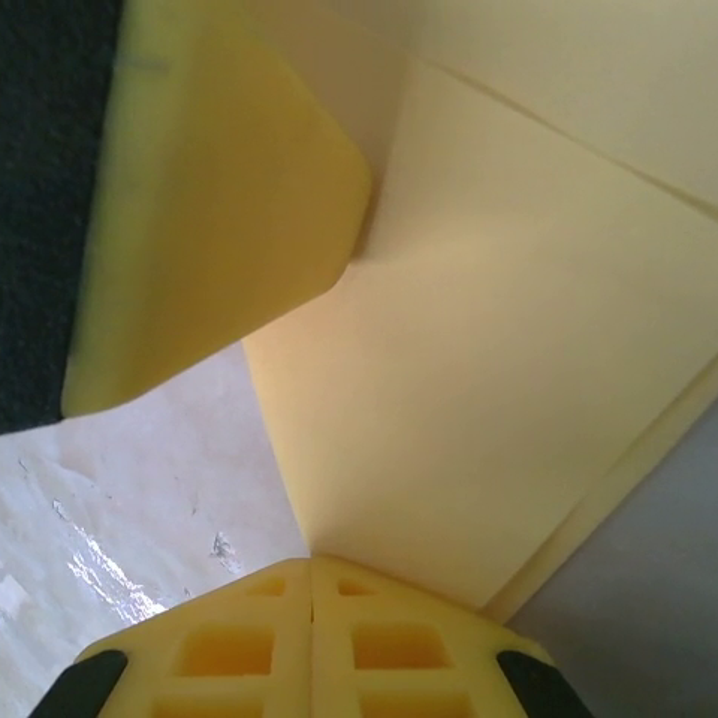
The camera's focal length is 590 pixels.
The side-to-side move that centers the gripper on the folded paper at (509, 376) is 2.2 centimetres right.
